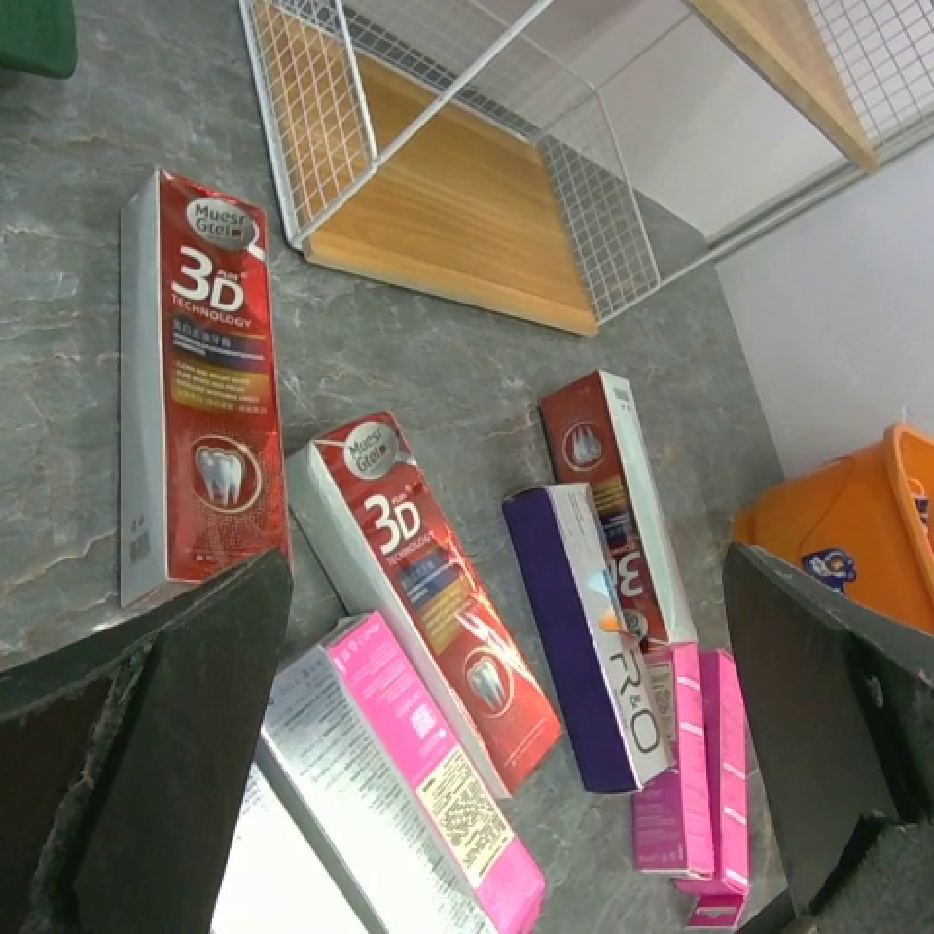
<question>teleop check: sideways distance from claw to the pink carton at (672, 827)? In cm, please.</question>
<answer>Right by 9.9 cm</answer>
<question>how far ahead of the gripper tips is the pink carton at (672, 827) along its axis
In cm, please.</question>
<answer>4.7 cm</answer>
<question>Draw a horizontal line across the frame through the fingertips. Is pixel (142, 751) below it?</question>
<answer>Yes</answer>
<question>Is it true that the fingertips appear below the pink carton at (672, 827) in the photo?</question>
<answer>No</answer>
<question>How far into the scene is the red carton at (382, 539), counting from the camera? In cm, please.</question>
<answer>36.5 cm</answer>
